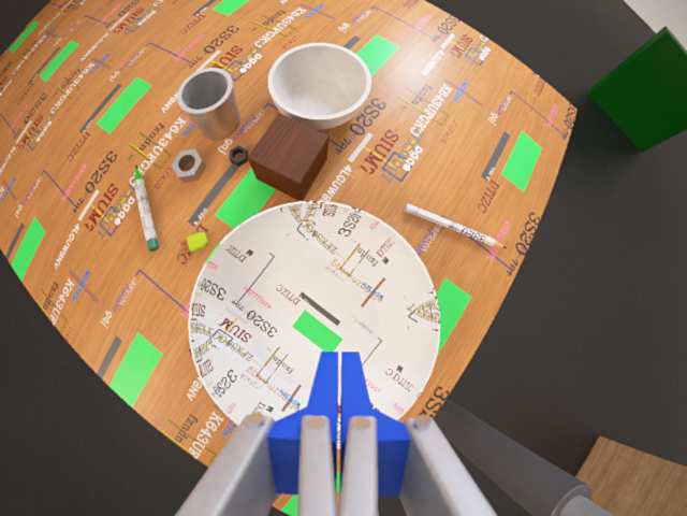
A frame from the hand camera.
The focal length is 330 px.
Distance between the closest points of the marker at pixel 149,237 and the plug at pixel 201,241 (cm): 2.7 cm
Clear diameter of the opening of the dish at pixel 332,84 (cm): 10.3 cm
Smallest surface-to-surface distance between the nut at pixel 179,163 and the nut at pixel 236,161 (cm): 2.9 cm
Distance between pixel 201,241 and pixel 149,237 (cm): 6.2 cm
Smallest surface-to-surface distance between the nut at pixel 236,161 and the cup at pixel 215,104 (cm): 2.2 cm
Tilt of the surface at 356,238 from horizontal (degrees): 50°
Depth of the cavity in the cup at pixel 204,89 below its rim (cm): 6.5 cm
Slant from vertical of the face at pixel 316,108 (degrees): 90°
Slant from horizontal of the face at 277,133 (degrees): 0°
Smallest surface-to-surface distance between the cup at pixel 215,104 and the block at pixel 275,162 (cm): 5.2 cm
